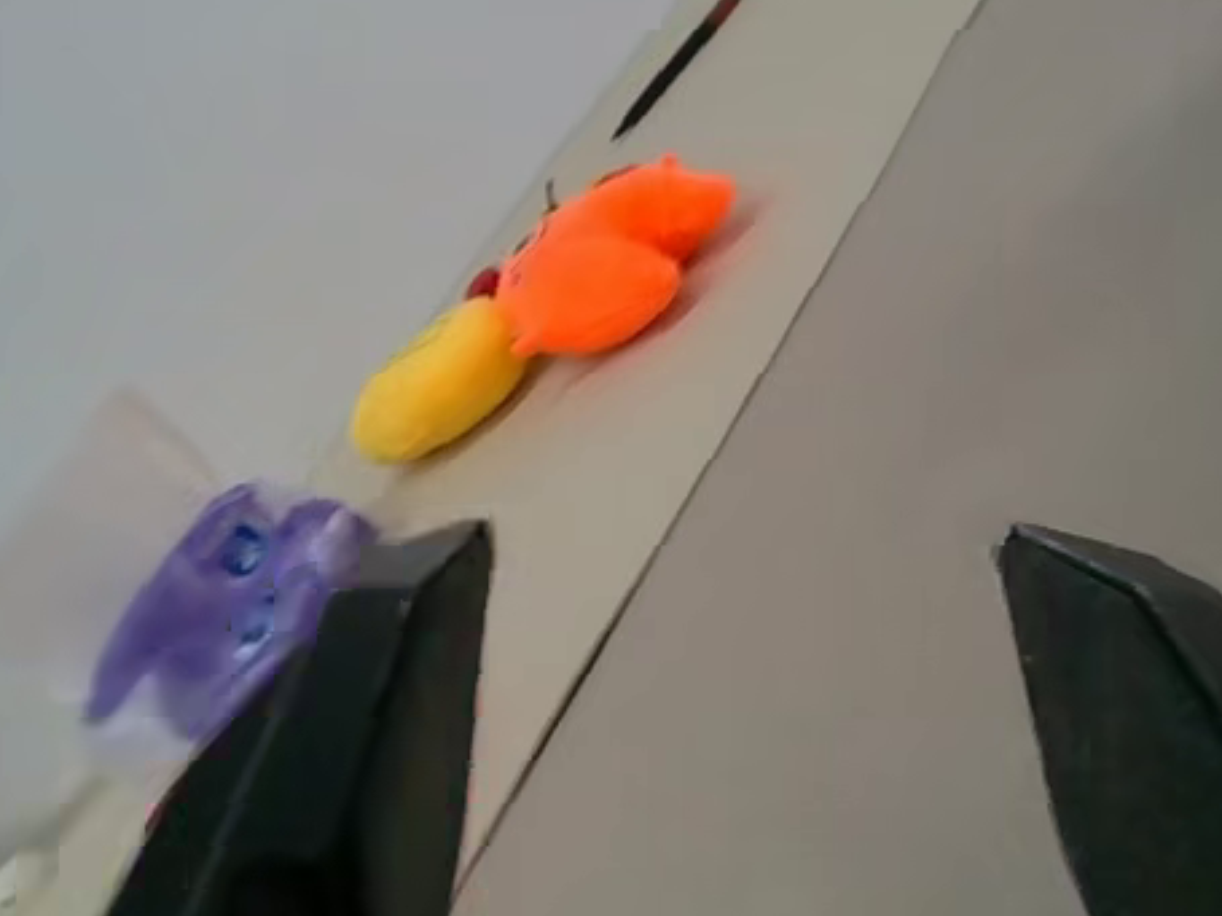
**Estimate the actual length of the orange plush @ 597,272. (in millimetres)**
about 106mm

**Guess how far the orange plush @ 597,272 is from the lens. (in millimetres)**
about 418mm

